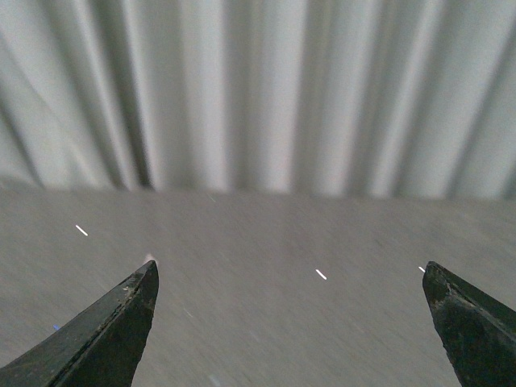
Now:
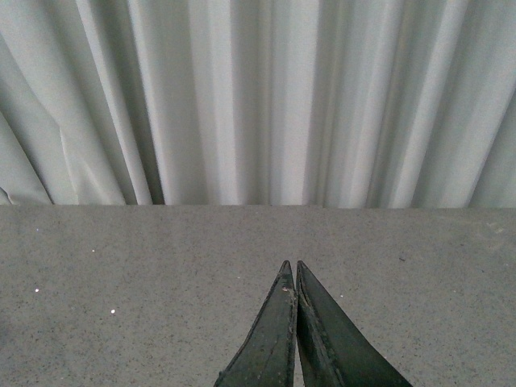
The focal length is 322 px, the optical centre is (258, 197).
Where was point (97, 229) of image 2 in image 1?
[86, 211]
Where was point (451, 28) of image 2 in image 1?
[430, 25]
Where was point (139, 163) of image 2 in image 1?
[129, 147]
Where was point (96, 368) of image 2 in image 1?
hidden
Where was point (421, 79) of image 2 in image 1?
[402, 73]
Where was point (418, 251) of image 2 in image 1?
[395, 237]
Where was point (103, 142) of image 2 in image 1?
[93, 126]
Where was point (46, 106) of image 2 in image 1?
[37, 88]
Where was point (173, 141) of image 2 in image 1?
[163, 127]
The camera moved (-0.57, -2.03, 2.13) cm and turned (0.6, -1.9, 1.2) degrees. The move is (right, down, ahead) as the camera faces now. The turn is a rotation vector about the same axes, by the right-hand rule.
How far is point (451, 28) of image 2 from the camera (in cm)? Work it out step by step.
Match in image 1: (430, 25)
Lens distortion: small
With the camera's turn undone = (430, 25) rotated by (-0.6, 1.9, -1.2) degrees = (439, 22)
Shift in x = 439 - 451 = -12 px
Pixels from centre = 439 - 258 = 181 px
Depth = (focal length × move right - pixels from centre × move ahead) / shift = (322 × (-0.57) - 181 × 2.13) / (-12) = (-183.54 - 385.53) / (-12) = -569.07 / (-12) = 47.4 cm
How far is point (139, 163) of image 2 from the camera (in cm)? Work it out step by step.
Match in image 1: (129, 147)
Lens distortion: small
With the camera's turn undone = (129, 147) rotated by (-0.6, 1.9, -1.2) degrees = (140, 154)
Shift in y = 154 - 163 = -9 px, too small to triangulate
Estimated depth ≈ 63.3 cm
